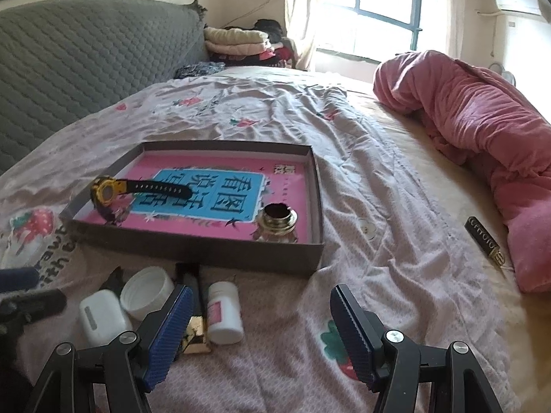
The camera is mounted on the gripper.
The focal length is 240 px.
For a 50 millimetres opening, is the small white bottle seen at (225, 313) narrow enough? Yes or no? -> yes
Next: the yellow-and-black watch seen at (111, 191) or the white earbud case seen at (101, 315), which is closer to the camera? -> the white earbud case
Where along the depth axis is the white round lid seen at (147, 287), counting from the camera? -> 182 millimetres
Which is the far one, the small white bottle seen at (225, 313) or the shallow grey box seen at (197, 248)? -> the shallow grey box
